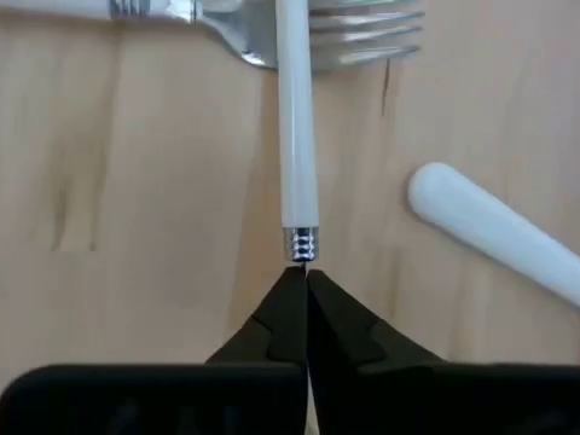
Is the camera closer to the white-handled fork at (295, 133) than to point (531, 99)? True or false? True.
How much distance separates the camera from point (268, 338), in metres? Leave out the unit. 0.067
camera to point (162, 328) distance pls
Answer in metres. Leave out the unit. 0.127
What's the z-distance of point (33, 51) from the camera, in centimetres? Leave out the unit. 11.5
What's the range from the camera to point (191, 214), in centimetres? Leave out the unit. 12.7
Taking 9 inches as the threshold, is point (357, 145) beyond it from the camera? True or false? False.
